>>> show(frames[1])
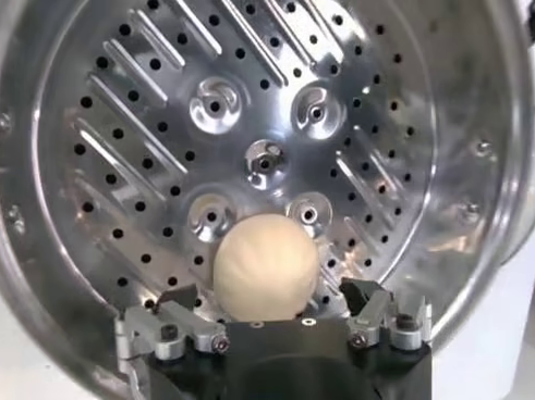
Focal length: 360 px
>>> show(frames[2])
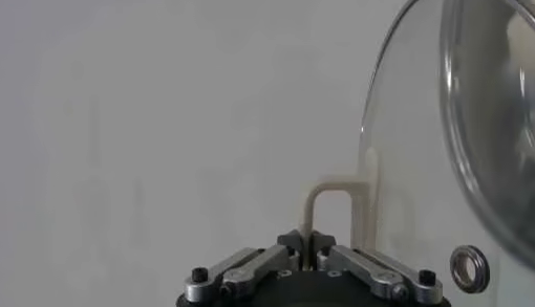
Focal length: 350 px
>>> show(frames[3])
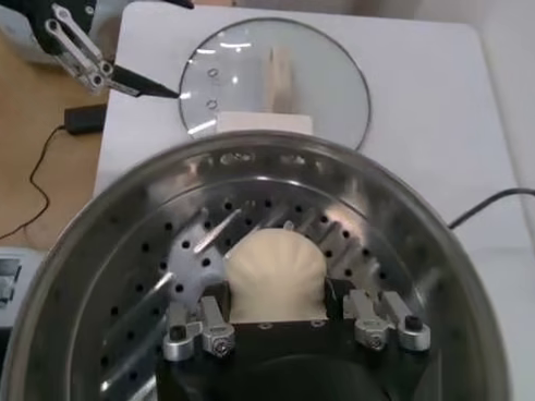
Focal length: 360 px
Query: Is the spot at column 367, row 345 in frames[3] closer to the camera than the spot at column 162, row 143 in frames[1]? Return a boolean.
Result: true
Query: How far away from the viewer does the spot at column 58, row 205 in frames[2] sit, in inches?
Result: 22.9
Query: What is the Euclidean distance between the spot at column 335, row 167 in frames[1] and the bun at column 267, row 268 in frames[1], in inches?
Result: 3.5
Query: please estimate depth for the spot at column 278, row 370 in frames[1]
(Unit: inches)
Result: 5.1
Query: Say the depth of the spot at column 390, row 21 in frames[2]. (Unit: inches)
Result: 20.9
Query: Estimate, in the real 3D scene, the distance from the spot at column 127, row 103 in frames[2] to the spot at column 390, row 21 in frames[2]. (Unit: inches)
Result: 17.1
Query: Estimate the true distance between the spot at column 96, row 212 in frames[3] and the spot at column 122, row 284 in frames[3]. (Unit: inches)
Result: 2.9
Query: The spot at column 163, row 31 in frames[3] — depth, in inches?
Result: 22.2
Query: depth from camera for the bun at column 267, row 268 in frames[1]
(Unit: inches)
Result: 9.7
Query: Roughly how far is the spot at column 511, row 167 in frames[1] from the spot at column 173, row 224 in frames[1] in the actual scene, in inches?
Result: 8.5
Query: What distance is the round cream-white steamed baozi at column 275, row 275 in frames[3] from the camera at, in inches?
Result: 8.9
